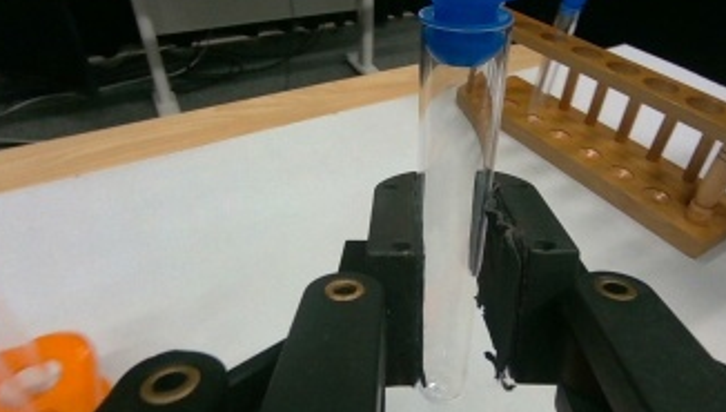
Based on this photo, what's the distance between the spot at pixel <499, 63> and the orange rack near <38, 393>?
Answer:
About 0.195 m.
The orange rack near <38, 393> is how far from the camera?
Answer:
I'd estimate 0.181 m.
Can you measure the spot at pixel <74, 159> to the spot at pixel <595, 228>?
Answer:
About 0.404 m, straight-line.
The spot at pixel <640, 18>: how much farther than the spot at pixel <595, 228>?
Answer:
About 0.747 m further away.
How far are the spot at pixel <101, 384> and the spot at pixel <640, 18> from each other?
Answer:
I'd say 1.247 m.
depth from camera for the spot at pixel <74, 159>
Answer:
The camera is 0.410 m from the spot at pixel <74, 159>.
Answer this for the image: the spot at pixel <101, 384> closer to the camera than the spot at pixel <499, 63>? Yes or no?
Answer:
no
